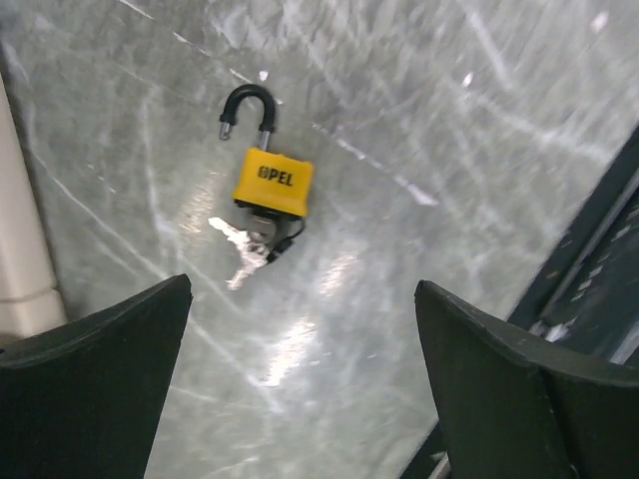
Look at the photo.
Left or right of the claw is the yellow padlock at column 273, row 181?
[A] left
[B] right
A
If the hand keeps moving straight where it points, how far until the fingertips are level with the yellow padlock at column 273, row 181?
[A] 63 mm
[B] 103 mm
B
